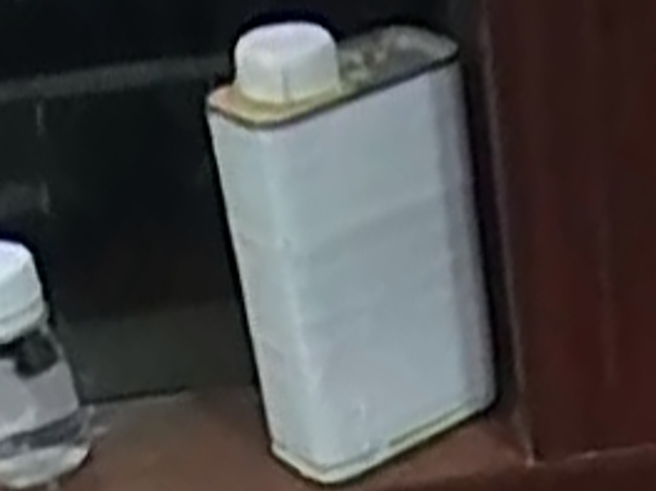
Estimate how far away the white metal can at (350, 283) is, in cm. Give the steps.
Opposite edges: (304, 22), (359, 477)
Physical size ≈ 13.4 cm
Size in the image = √((359 - 304)² + (477 - 22)²) = 458 px
Focal length ≈ 1710 px
Distance = focal length × physical size / size in the image = 1710 × 13.4 / 458 = 50.0 cm
